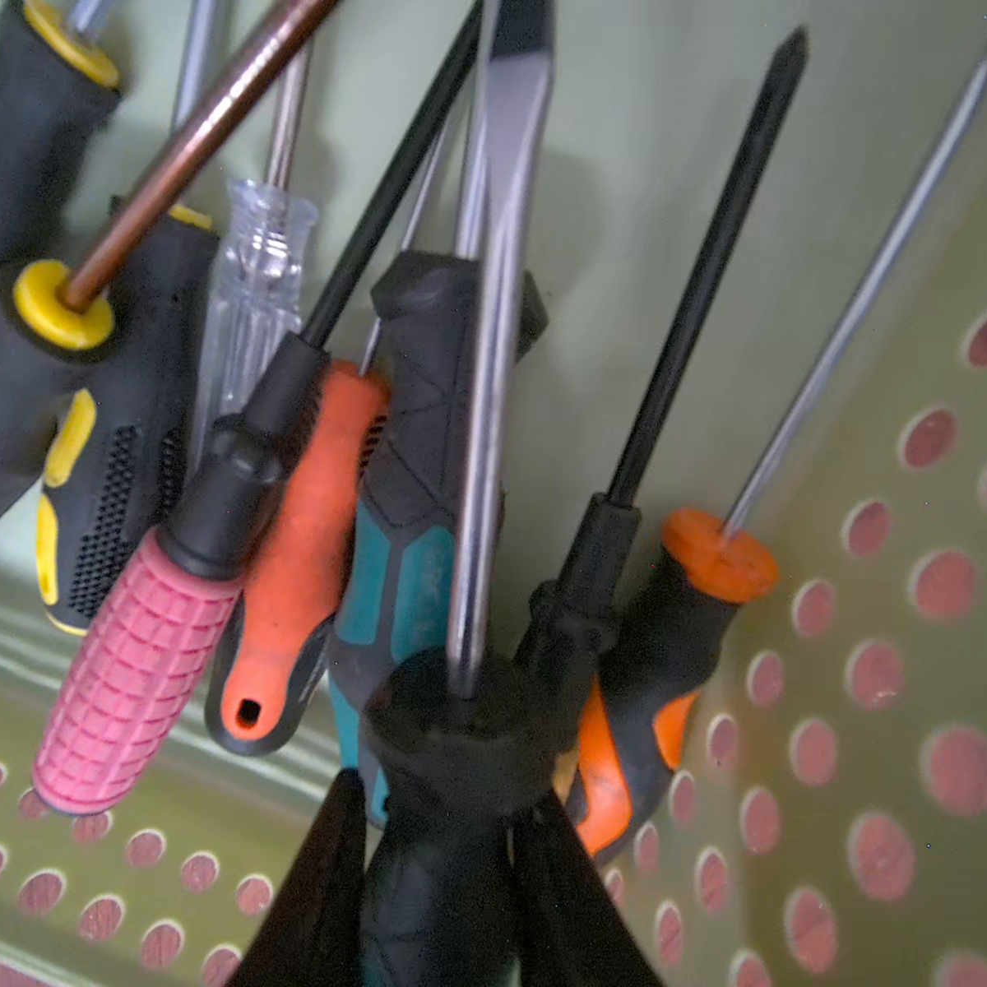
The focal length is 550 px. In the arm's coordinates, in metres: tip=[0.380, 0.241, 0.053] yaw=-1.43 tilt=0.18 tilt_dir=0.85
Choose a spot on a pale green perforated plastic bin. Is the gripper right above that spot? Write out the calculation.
Pale green perforated plastic bin: at (966, 796)
Going straight down, the gripper lands at: (453, 803)
Error right in the image: about 0.059 m
Error up in the image: about 0.030 m
Image right, in the arm's axes = (cos(yaw), sin(yaw)) = (cos(-1.43), sin(-1.43)) = (0.140, -0.990)
Image up, in the arm's axes = (-sin(yaw), cos(yaw)) = (0.990, 0.140)
Move = error right * image right + error up * image up = 0.059 * (0.140, -0.990) + 0.030 * (0.990, 0.140) = (0.038, -0.054) m
New position = tip + move = (0.380, 0.241) + (0.038, -0.054) = (0.418, 0.187) m
Length of the move = sqrt(0.038^2 + (-0.054)^2) = 0.066 m
Lined up (within 0.02 m)? 0.066 >= 0.02, so no
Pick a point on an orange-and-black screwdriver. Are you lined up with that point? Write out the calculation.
Orange-and-black screwdriver: at (714, 570)
Going straight down, the gripper lands at: (453, 803)
Error right in the image: about 0.046 m
Error up in the image: about 0.032 m
Image right, in the arm's axes = (cos(yaw), sin(yaw)) = (cos(-1.43), sin(-1.43)) = (0.140, -0.990)
Image up, in the arm's axes = (-sin(yaw), cos(yaw)) = (0.990, 0.140)
Move = error right * image right + error up * image up = 0.046 * (0.140, -0.990) + 0.032 * (0.990, 0.140) = (0.038, -0.041) m
New position = tip + move = (0.380, 0.241) + (0.038, -0.041) = (0.418, 0.200) m
Length of the move = sqrt(0.038^2 + (-0.041)^2) = 0.056 m
Lined up (within 0.02 m)? 0.056 >= 0.02, so no
